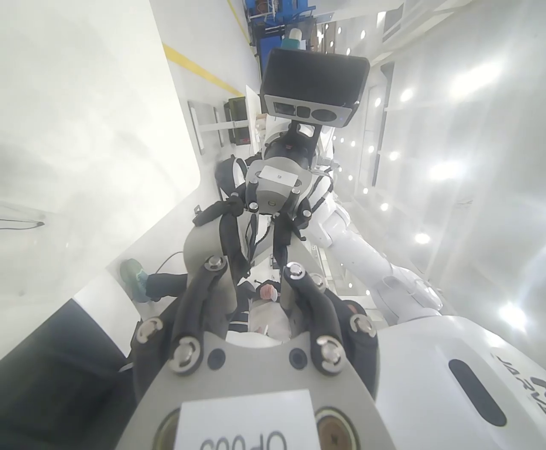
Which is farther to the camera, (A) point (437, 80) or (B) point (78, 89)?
(A) point (437, 80)

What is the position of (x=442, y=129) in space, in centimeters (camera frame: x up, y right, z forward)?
(193.3, 370.2, 390.9)

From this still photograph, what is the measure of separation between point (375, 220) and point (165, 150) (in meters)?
6.465

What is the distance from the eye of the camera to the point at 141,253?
1.231 metres

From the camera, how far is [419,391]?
0.875 ft

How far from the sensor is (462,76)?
3.532 m

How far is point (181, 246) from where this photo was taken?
5.462 ft

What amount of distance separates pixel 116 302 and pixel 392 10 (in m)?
7.118

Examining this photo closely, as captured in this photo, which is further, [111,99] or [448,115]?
[448,115]

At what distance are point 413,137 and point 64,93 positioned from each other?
5.981 m

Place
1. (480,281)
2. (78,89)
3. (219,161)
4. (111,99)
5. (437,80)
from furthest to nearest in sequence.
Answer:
1. (437,80)
2. (480,281)
3. (219,161)
4. (111,99)
5. (78,89)

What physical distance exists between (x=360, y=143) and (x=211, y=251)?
7361 millimetres

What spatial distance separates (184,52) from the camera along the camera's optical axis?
1.836 meters

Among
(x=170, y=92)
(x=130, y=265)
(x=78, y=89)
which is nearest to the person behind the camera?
(x=78, y=89)

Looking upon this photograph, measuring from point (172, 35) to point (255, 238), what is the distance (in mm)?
2388

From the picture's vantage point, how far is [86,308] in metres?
0.549

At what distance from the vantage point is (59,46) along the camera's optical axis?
25.4cm

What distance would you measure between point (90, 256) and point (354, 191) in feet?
23.579

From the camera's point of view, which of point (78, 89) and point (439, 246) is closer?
point (78, 89)

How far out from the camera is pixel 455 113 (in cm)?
368.2

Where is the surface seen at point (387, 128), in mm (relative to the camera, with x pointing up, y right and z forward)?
(2588, 3380, 5143)

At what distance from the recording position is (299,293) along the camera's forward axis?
0.079m

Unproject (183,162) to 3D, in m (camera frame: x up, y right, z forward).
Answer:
(0.171, -0.221, 0.531)
